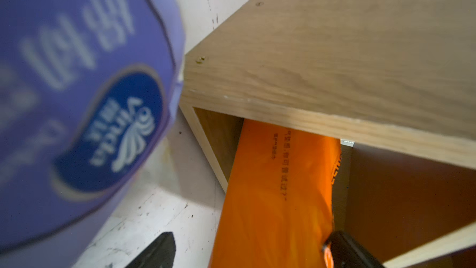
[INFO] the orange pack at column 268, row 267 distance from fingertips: 1.4 cm
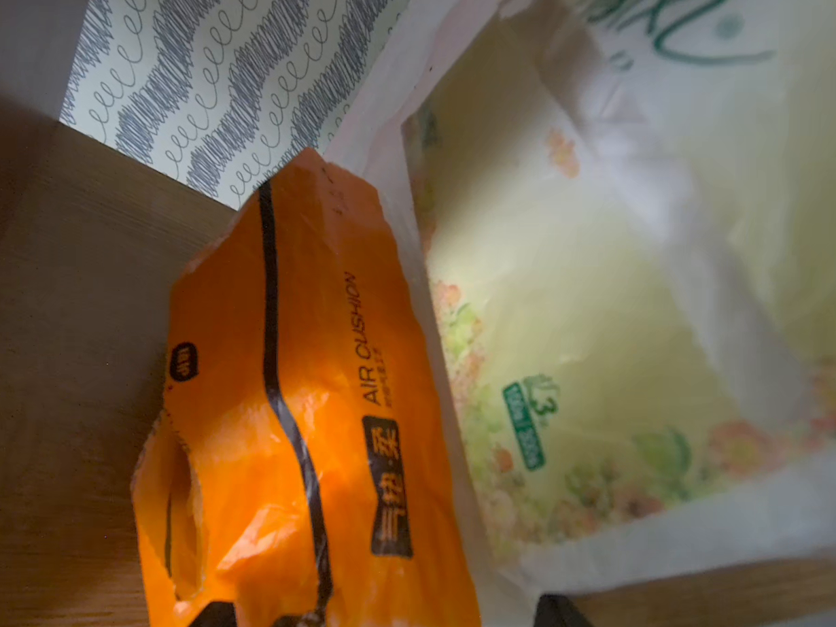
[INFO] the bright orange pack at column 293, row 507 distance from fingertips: 2.9 cm
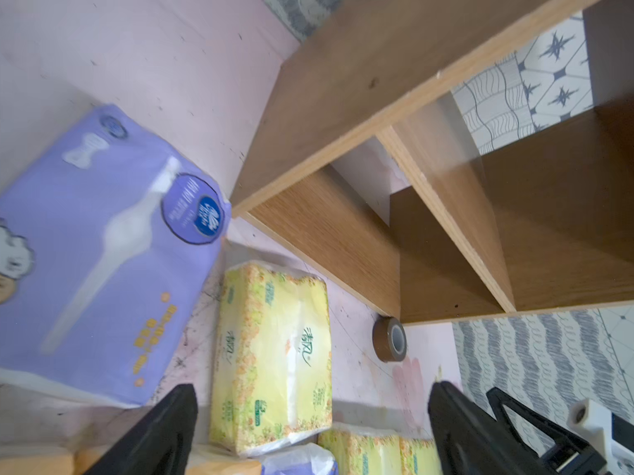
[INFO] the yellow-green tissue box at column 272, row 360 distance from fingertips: 13.0 cm
